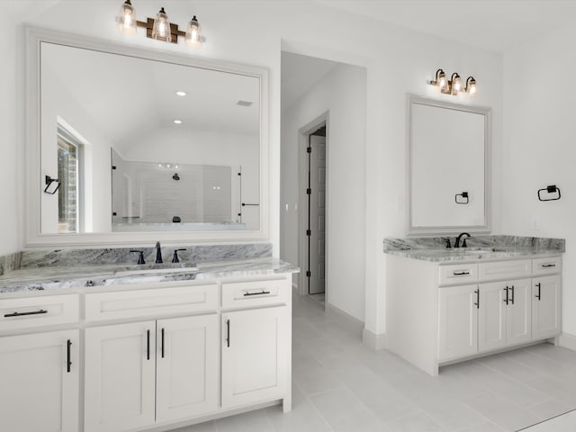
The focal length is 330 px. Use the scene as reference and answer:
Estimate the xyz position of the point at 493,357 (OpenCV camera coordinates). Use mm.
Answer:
(1725, 1189, 2779)

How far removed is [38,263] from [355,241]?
8.71 ft

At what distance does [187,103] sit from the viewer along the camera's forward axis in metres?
2.33

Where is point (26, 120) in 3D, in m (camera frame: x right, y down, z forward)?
(-1.51, -0.55, 1.91)

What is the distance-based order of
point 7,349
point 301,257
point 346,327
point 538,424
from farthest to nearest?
1. point 301,257
2. point 346,327
3. point 538,424
4. point 7,349

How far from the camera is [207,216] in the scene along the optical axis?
237cm

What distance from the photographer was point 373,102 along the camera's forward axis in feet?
9.80

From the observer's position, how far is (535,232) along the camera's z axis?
10.6ft

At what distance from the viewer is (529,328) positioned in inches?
111

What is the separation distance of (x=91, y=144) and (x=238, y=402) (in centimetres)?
180

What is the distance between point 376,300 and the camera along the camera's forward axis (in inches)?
116

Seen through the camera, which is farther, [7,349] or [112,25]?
[112,25]

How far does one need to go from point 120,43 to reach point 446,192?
2984 mm

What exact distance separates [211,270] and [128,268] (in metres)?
0.49

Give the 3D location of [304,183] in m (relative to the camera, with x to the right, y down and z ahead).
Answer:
(0.23, -0.46, 4.68)

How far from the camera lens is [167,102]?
7.53 feet

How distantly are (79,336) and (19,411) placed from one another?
390mm

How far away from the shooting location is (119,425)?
164 cm

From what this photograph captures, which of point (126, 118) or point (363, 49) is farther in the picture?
point (363, 49)

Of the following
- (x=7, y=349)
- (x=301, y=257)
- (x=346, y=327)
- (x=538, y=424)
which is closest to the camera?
(x=7, y=349)

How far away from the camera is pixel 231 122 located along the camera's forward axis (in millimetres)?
2432

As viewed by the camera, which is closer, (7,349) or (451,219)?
(7,349)

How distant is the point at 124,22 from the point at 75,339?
72.6 inches
